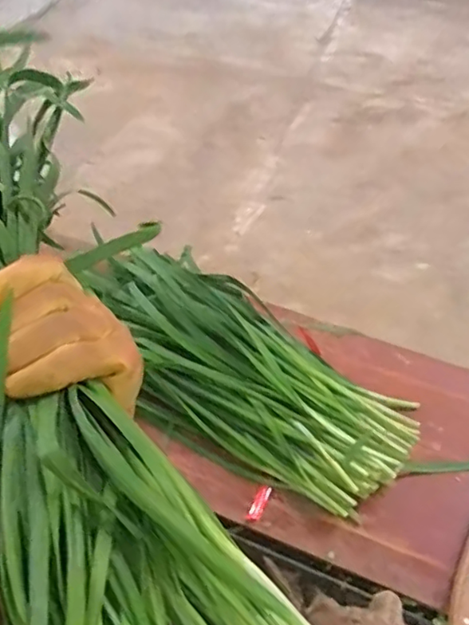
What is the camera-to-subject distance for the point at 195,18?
2.18 metres

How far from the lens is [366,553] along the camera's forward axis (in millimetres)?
535

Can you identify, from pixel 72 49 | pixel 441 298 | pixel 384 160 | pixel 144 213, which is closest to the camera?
pixel 441 298

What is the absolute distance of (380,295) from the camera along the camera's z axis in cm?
122.5

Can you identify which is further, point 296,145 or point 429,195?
point 296,145

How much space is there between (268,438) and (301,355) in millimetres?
101

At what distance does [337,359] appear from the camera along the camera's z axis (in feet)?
2.20

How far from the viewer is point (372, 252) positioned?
132.4 centimetres

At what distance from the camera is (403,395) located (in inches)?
25.35

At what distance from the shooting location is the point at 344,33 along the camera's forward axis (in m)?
2.07

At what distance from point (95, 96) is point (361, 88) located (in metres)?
0.82

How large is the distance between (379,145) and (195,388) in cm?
127.0

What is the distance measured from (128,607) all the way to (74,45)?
6.546ft

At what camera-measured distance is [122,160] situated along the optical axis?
1.61 metres

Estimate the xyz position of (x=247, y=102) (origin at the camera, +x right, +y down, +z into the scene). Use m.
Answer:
(0.044, -0.640, 1.805)

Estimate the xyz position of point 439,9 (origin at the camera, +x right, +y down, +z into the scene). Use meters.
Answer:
(0.825, -1.205, 2.337)

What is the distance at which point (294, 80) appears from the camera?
6.197ft

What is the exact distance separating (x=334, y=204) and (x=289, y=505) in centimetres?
103.2

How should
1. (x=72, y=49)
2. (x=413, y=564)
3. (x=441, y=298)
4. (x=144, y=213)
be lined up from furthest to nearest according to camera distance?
1. (x=72, y=49)
2. (x=144, y=213)
3. (x=441, y=298)
4. (x=413, y=564)

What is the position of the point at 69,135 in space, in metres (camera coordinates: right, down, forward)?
(-0.450, -0.481, 1.642)

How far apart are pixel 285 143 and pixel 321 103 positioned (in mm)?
241

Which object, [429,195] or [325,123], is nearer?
[429,195]

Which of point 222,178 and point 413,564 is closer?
point 413,564
